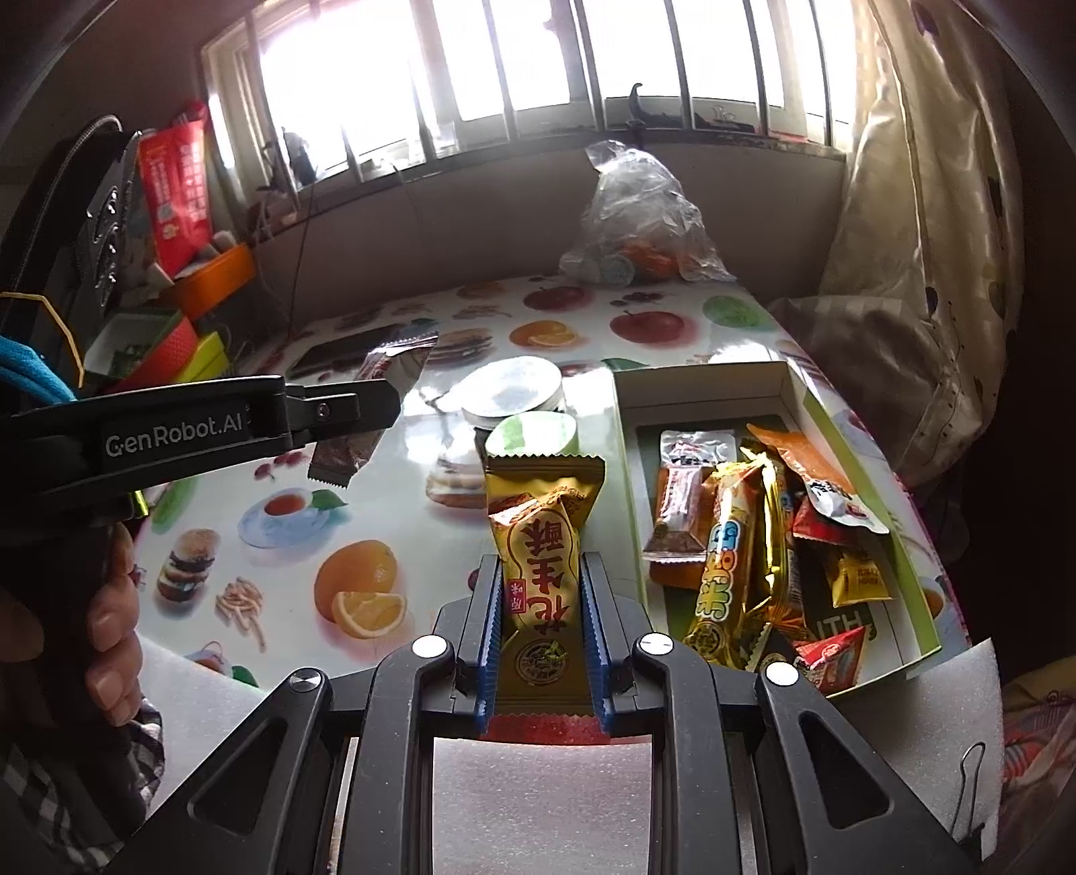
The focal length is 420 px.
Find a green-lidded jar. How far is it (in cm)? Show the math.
Position in the image: (535, 435)
Endpoints: (489, 434), (577, 432)
Apparent size = √((577 - 489)² + (434 - 432)²) = 88 px
Actual size ≈ 4.9 cm
Distance from the camera = focal length × actual size / apparent size = 420 × 4.9 / 88 = 23.4 cm
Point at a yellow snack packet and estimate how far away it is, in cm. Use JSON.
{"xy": [542, 539], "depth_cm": 11.3}
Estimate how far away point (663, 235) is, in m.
0.439
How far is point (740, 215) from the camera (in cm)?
53.7
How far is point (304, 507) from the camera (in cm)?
30.6
